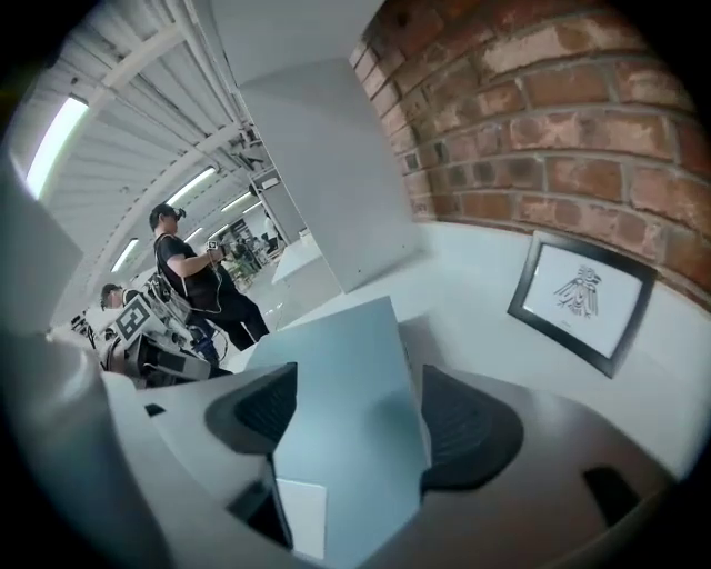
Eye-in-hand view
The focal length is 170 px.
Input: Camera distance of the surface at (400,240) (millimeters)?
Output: From the lens, the surface at (400,240) is about 397 mm away.
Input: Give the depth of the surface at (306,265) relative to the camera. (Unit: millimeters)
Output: The camera depth at the surface at (306,265) is 880 mm.
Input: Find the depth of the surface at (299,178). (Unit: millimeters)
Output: The surface at (299,178) sits 275 mm from the camera.
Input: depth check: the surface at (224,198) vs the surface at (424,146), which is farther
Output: Seen from the camera, of the surface at (224,198) and the surface at (424,146) the further one is the surface at (224,198).
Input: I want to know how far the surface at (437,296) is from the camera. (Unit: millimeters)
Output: Along the camera's viewing axis, the surface at (437,296) is 269 mm out.
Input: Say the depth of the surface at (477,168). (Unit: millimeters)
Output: In this image, the depth of the surface at (477,168) is roughly 233 mm.
